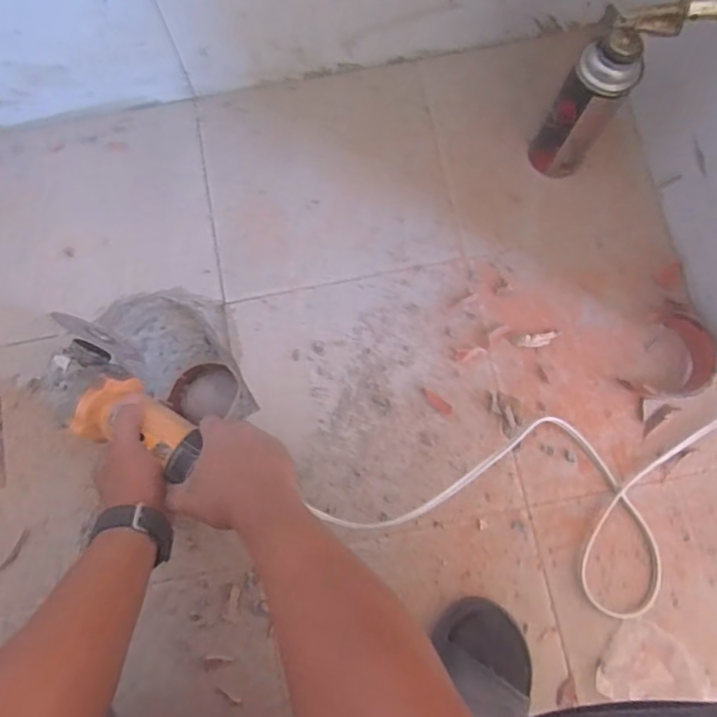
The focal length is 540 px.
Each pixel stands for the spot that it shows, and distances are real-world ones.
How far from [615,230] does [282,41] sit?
46.8 cm

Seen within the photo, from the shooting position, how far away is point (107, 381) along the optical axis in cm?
51.9

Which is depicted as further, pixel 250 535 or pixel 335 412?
pixel 335 412

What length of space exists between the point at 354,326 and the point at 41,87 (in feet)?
1.556

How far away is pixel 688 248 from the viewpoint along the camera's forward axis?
2.085ft

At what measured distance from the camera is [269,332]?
2.098ft

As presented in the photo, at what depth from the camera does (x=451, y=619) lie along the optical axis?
548mm

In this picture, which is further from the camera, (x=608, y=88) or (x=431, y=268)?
(x=431, y=268)

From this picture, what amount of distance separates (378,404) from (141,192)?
1.327 feet

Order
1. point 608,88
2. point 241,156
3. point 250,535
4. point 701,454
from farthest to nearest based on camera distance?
point 241,156 > point 701,454 > point 608,88 > point 250,535

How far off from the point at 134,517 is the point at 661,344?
595mm

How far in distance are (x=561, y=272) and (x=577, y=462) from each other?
0.229m

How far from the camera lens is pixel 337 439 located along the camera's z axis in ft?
2.013

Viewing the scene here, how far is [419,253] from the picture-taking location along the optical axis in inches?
26.08

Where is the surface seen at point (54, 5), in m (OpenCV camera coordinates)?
(-0.313, -0.363, 0.554)

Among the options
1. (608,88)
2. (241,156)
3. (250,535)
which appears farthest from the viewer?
(241,156)

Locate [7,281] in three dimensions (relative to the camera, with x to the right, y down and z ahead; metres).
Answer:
(-0.432, -0.095, 0.663)

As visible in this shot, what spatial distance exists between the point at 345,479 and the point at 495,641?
21.9 centimetres

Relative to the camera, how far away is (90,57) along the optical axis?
0.624m

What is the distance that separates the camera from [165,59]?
2.123ft

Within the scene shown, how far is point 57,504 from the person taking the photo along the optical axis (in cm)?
60.6

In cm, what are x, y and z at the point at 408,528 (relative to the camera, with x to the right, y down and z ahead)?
(5.5, 18.7, 59.2)

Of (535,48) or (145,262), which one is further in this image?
(535,48)
